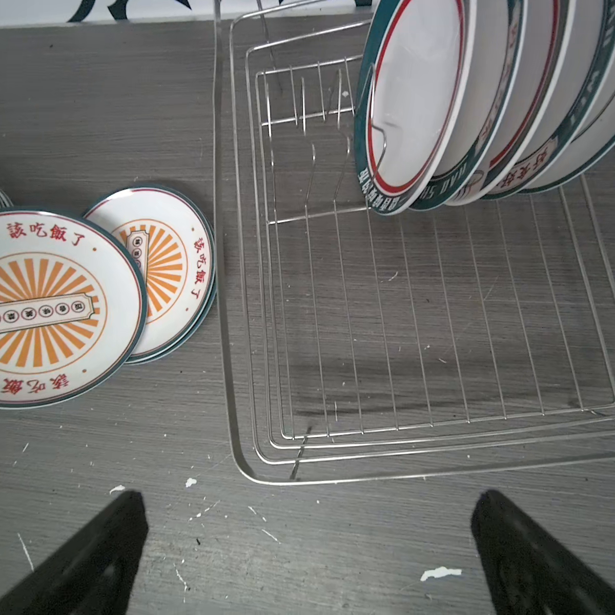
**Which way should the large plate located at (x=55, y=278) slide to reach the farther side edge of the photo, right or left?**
right

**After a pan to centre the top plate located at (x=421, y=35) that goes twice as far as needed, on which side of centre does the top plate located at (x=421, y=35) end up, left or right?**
left

